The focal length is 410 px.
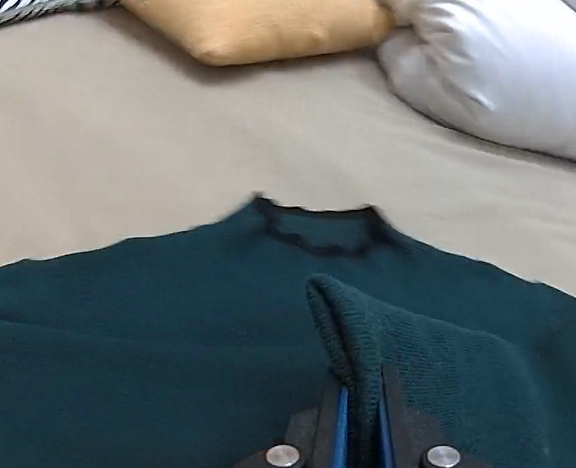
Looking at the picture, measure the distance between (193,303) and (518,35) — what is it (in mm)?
493

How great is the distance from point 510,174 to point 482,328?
0.981 ft

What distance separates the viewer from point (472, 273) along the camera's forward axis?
32.6cm

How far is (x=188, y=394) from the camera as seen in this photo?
19.5 centimetres

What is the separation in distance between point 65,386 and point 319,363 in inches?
5.59

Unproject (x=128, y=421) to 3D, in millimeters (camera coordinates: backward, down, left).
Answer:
(-175, 87, 81)

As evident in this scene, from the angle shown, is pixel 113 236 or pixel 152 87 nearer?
pixel 113 236

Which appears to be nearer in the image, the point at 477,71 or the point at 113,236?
the point at 113,236

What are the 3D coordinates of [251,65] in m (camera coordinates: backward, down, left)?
(-0.508, -0.221, 0.053)

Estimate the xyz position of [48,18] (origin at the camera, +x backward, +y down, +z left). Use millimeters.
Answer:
(-501, -339, 389)

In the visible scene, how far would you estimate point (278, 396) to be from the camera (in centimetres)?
20.7

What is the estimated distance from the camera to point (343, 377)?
11.2cm

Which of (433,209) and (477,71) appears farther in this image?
(477,71)

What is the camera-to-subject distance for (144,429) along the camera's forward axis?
0.573ft

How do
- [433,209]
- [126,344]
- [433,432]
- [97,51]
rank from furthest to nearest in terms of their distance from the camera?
[97,51] → [433,209] → [126,344] → [433,432]

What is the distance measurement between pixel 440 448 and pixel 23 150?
36.1cm

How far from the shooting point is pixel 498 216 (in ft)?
1.364

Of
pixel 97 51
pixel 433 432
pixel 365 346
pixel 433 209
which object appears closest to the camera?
pixel 433 432

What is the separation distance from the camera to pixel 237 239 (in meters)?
0.282

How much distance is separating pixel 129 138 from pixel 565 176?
24.92 inches

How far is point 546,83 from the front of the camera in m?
0.446

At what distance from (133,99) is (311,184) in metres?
0.204

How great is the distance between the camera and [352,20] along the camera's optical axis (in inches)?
22.30
